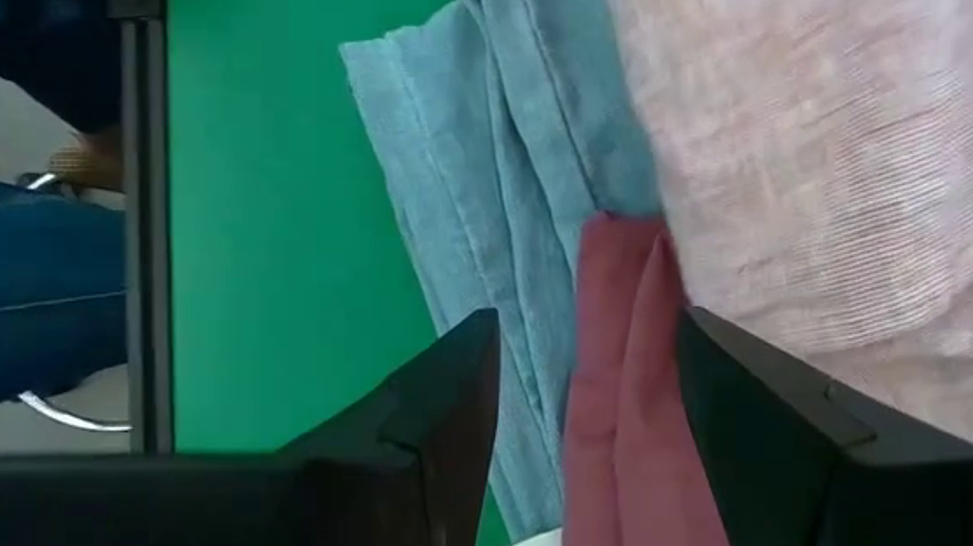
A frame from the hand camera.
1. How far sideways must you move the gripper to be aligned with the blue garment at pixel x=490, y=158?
left 0.029 m
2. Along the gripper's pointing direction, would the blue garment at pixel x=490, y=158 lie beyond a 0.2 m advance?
no
